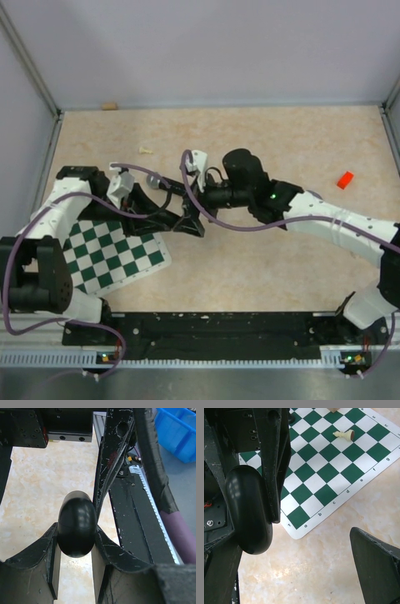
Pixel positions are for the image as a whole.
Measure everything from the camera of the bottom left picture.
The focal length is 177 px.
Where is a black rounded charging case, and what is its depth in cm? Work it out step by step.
Location: (77, 524)
Edges: (58, 521), (95, 526)
Size in the image = √((95 − 58)² + (526 − 521)²) = 37 px
Actual size ≈ 2.3 cm
Depth = focal length × actual size ÷ size in the image = 177 × 2.3 ÷ 37 = 11.0 cm
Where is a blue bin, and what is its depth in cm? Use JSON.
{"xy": [189, 432], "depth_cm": 60.4}
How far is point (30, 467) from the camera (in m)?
0.50
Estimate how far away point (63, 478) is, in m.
0.50
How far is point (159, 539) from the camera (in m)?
0.42
